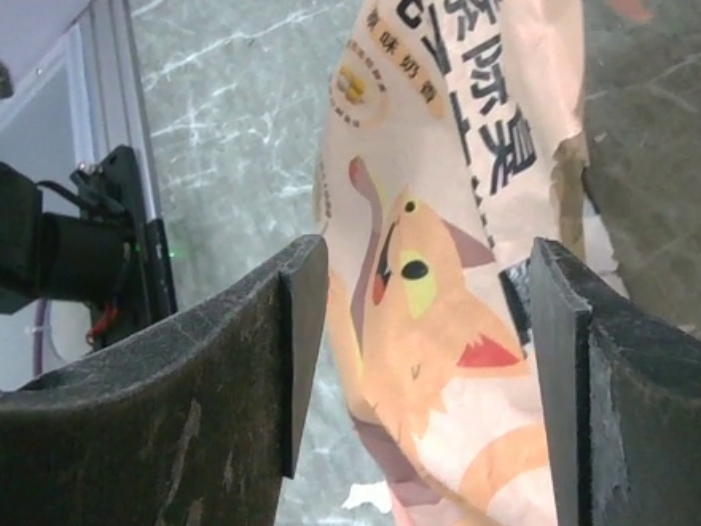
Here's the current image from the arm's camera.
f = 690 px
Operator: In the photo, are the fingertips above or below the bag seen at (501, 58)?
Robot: The fingertips appear below the bag seen at (501, 58) in the photo.
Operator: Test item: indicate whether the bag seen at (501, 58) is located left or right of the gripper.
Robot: Right, no doubt.
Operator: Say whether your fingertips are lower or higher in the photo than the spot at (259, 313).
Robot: The fingertips are higher in the photo.
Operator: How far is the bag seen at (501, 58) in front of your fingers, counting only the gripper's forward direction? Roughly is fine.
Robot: Still 8 cm.
